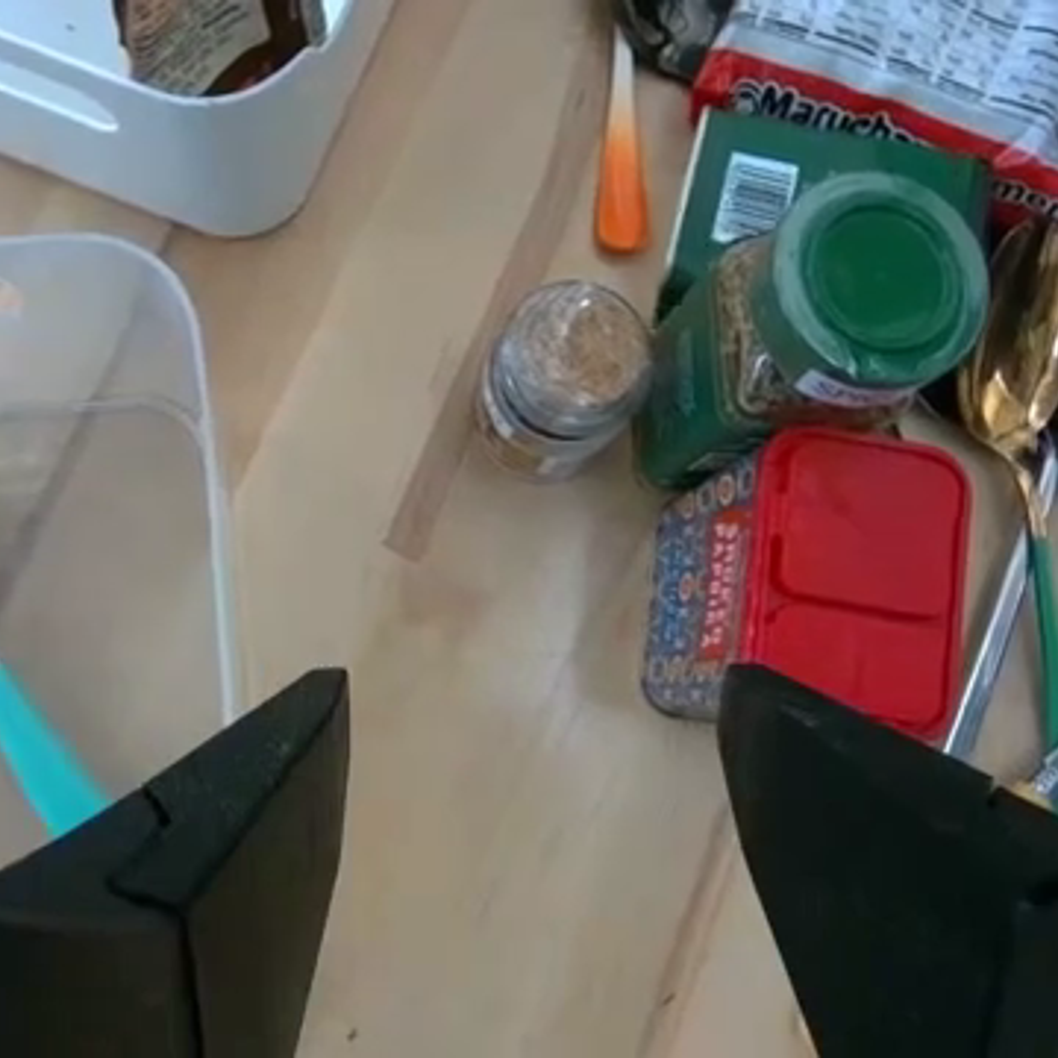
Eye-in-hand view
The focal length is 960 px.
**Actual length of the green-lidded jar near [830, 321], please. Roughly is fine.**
I'd guess 10 centimetres.

